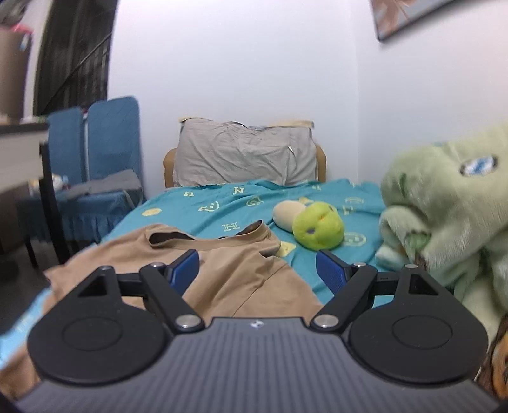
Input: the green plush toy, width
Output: 0.095 m
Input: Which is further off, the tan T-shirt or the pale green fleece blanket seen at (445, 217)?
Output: The tan T-shirt
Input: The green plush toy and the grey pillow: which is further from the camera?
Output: The grey pillow
